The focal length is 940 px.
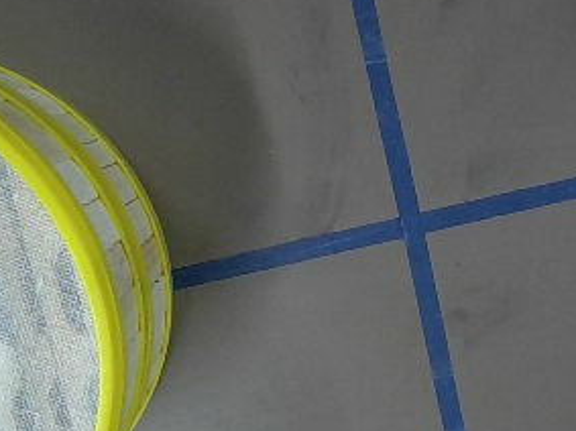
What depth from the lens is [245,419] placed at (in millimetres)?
447

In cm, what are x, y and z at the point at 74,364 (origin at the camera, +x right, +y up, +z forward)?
(-7.9, -5.6, 35.3)

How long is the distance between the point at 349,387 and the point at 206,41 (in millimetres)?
173

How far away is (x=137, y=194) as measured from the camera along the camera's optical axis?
0.416 metres

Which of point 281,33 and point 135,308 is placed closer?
point 135,308

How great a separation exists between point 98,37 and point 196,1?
4.6cm

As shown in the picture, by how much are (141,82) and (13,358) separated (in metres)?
0.137

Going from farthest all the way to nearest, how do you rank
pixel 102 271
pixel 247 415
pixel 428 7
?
pixel 247 415 > pixel 428 7 > pixel 102 271

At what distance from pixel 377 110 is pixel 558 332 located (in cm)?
13.5

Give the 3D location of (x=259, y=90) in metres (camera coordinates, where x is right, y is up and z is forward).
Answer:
(-0.013, 0.056, 0.424)

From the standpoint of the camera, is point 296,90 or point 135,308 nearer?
point 135,308

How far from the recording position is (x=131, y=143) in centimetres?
42.8

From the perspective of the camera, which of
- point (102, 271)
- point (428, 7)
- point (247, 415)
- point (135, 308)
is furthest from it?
point (247, 415)

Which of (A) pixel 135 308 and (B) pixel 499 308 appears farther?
(B) pixel 499 308

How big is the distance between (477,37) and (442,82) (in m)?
0.025

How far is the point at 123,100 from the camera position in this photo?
425 mm

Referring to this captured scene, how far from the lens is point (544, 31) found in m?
0.419

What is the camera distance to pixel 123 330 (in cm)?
32.6

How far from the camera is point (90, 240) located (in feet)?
1.037

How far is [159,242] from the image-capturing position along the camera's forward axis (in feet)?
1.378

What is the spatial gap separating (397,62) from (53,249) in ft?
0.571

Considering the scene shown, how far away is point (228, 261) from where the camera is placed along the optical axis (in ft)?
1.428

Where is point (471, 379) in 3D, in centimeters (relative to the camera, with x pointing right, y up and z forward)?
(8.7, -7.8, 44.2)
